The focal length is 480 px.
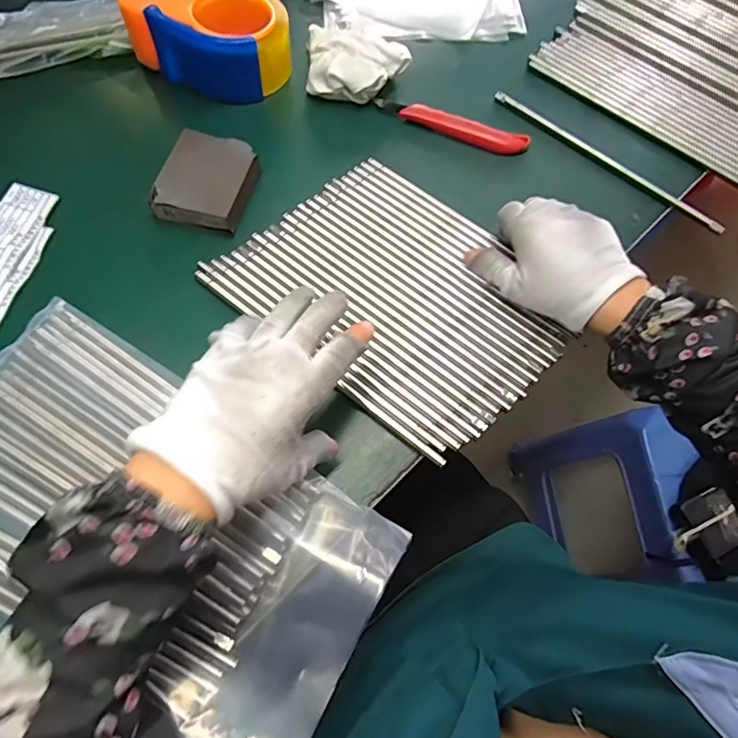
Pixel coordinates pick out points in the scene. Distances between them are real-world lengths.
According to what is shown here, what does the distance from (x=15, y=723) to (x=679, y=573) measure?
0.693 metres

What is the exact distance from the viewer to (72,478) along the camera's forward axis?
1.073 ft

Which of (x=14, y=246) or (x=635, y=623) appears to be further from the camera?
(x=14, y=246)

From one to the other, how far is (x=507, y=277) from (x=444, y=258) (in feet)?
0.199

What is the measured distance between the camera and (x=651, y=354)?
0.312 m

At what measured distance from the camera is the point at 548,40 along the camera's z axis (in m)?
0.505

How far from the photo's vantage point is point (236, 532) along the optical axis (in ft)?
1.025

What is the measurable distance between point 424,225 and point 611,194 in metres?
0.177

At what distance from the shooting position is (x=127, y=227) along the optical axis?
403 millimetres

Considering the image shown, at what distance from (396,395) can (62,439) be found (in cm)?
23.6

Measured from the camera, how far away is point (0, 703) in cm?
18.3

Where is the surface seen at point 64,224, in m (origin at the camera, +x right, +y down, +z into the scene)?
(-0.254, -0.121, 0.403)

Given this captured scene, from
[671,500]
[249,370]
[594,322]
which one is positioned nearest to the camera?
[249,370]

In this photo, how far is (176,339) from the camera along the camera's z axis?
1.203 feet

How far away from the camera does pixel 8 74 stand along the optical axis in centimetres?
45.2

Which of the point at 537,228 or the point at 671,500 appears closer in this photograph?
the point at 537,228

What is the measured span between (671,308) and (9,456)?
45.1cm

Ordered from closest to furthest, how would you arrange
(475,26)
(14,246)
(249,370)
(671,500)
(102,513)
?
(102,513) < (249,370) < (14,246) < (475,26) < (671,500)

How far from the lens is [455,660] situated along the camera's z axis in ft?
0.864

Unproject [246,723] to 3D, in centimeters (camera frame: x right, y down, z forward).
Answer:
(-7.0, 20.3, 27.6)

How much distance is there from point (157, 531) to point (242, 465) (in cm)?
4.9

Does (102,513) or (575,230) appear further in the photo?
(575,230)

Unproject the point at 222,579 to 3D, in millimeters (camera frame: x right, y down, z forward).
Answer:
(-90, 131, 299)
